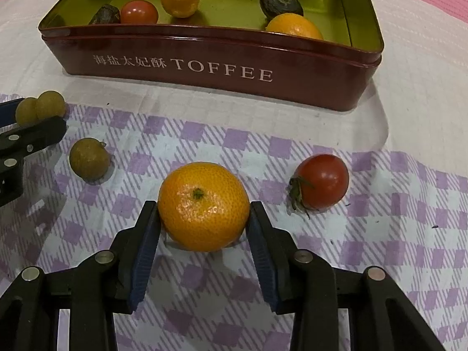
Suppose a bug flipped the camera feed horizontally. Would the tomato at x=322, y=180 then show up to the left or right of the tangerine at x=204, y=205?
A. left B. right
A
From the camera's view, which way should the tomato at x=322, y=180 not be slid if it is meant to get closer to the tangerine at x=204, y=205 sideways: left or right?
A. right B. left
A
